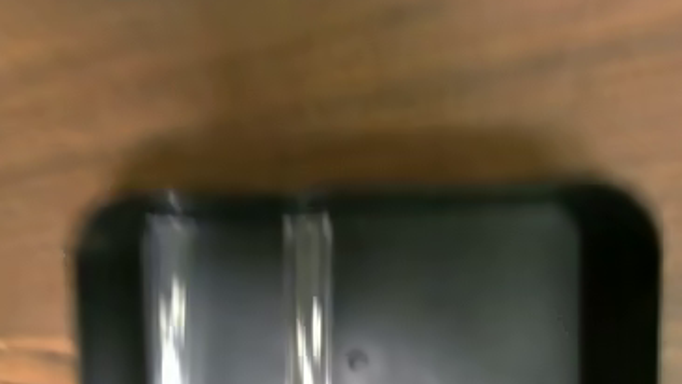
Looking at this photo, what's the depth of the black tray near 613,377?
20.7cm
Looking at this photo, what's the depth of point 62,120?
24.1cm
Estimate how far from the lens point 220,278 is.
23.1cm
Can you estimate how far point 254,276 is from the black tray near 613,377?
13.2cm
Is point 461,237 nearer to the camera than point 86,258, or the other way round?
Point 86,258
Estimate the real-world distance between point 86,258 and point 461,237.
13.3cm
